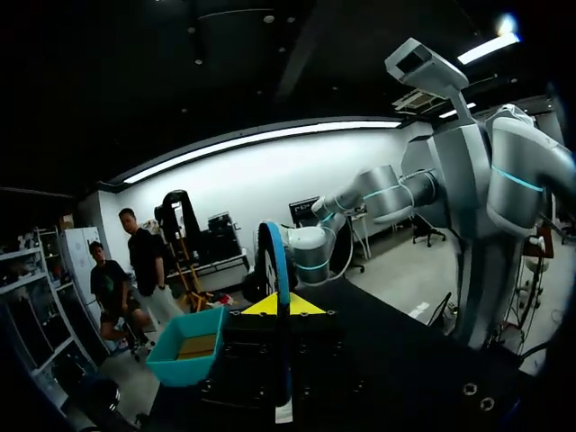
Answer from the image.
Operator: Need the farther of the point at (437, 269) and the point at (134, 169) from the camera.
Robot: the point at (134, 169)
Operator: How far into the scene is the point at (361, 230), counting from the camera? Round it.
Robot: approx. 11 ft
Operator: Let me know the depth of the point at (381, 245). Round it.
Robot: approx. 11 ft
Operator: How do the point at (184, 302) and the point at (286, 139) compare, which is closer to the camera?
Robot: the point at (184, 302)
